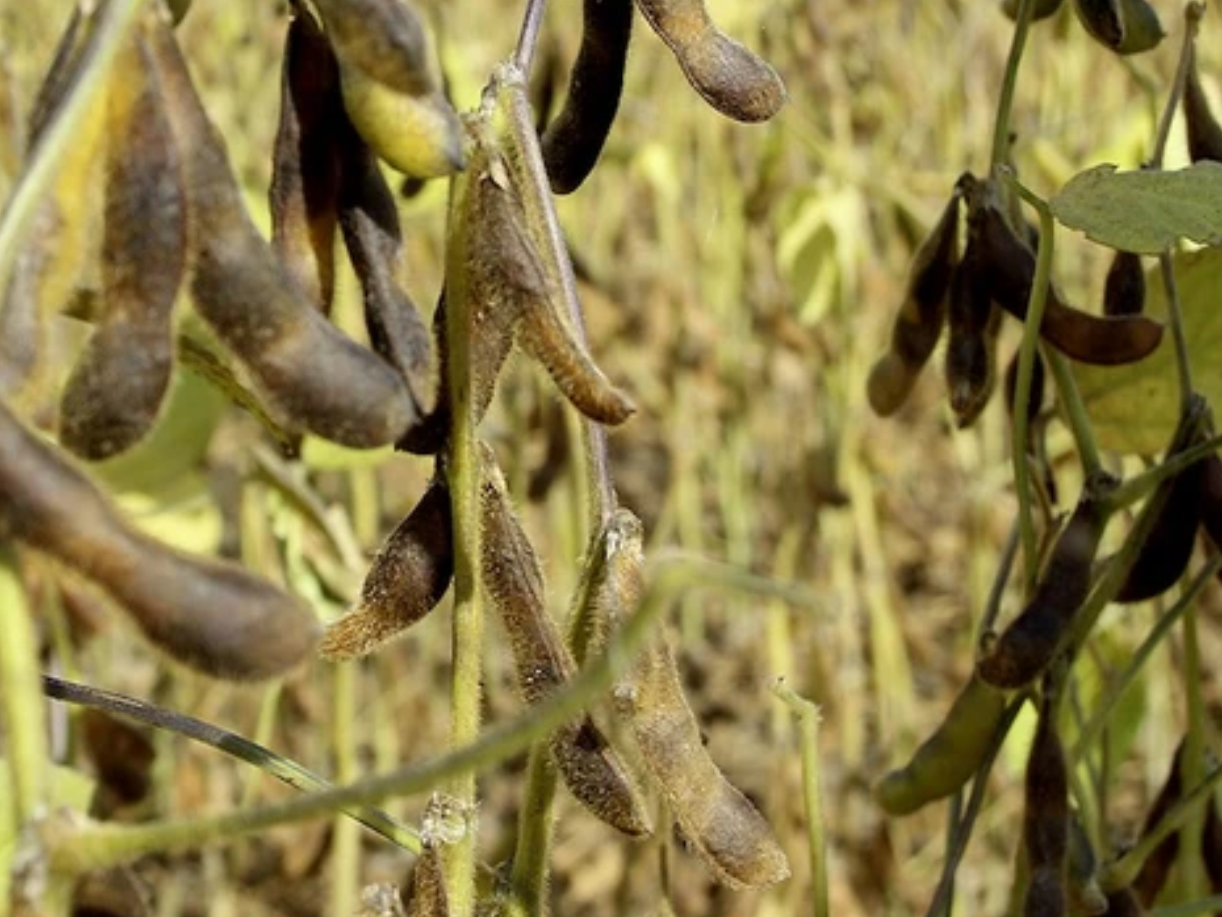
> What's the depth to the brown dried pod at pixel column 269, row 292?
36.0 centimeters.
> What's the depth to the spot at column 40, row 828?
33.1 centimeters.
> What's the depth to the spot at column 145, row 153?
34.2 centimeters.
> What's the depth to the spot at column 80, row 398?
34.5 centimeters.
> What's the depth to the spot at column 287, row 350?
36.1 centimeters.
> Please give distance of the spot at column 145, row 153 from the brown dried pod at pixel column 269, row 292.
2.5 centimeters.
